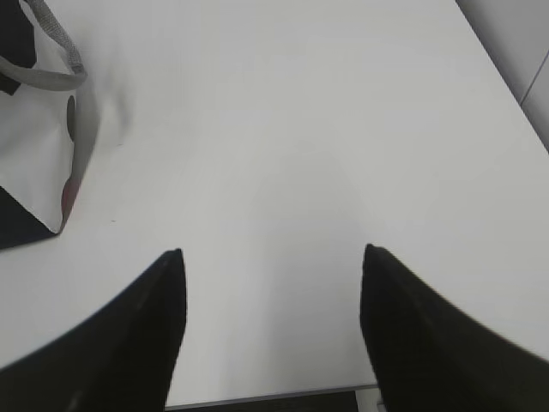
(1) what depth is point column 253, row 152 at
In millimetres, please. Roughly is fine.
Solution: 444 millimetres
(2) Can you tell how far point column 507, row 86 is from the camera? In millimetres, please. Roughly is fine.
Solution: 515 millimetres
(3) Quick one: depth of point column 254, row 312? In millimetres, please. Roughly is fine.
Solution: 344 millimetres
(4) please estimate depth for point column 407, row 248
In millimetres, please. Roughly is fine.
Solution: 369 millimetres
